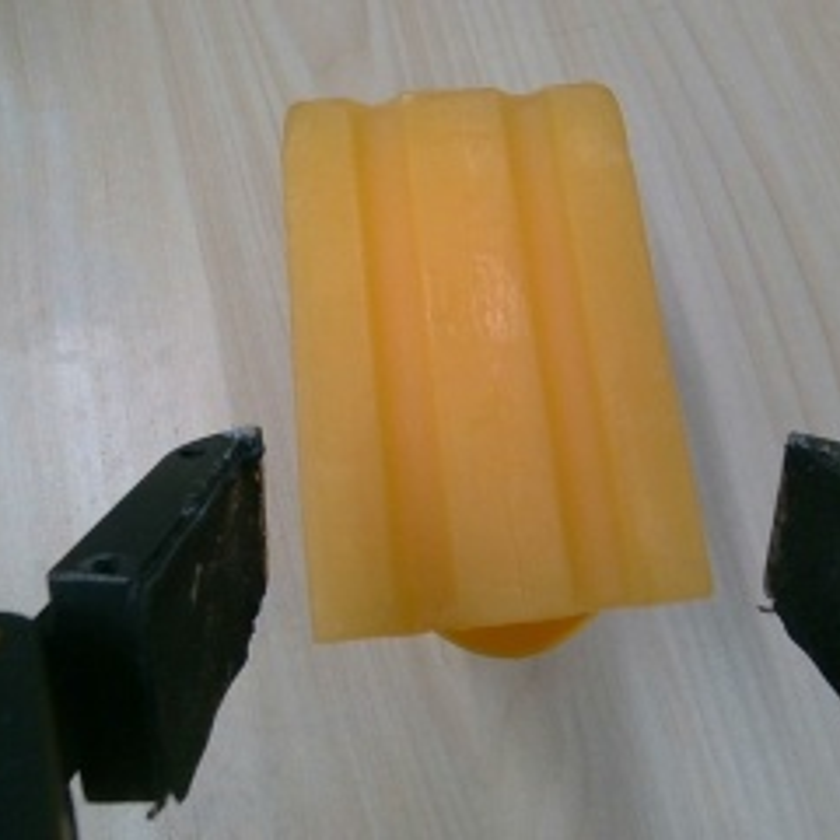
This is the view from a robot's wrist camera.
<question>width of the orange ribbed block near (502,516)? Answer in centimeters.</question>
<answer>Looks like 6.9 centimeters.</answer>
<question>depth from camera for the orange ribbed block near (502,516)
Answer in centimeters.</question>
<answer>Around 13.4 centimeters.</answer>
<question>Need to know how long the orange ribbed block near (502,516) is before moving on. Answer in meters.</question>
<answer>Somewhere around 0.116 meters.</answer>
